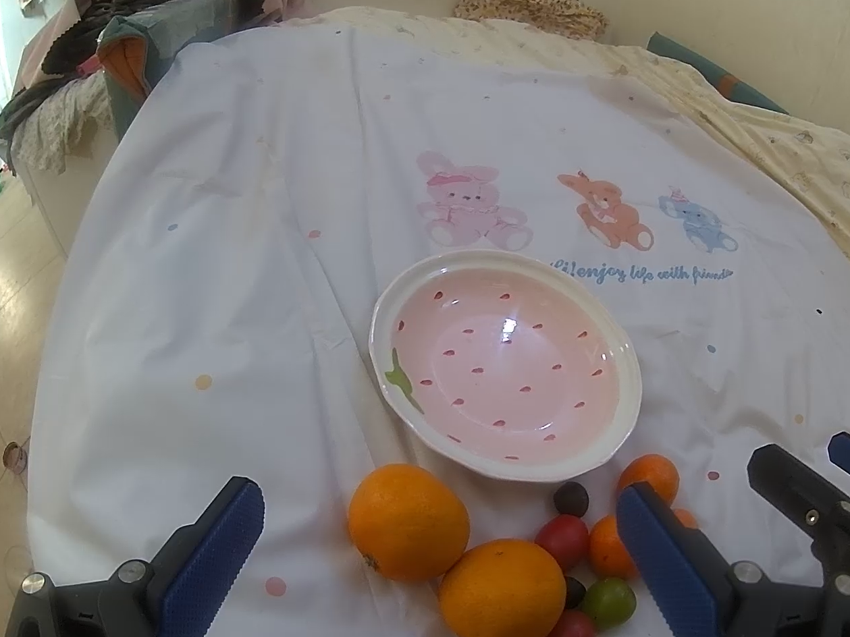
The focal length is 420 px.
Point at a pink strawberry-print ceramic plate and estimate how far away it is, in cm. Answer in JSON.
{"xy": [501, 361], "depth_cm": 30.7}
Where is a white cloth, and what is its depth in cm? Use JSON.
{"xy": [254, 212], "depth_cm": 32.6}
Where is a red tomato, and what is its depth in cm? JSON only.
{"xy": [565, 538], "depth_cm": 21.4}
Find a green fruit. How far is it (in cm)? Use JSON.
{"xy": [610, 598], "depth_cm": 18.8}
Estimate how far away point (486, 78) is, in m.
0.629
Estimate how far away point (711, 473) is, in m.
0.266
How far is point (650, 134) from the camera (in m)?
0.632
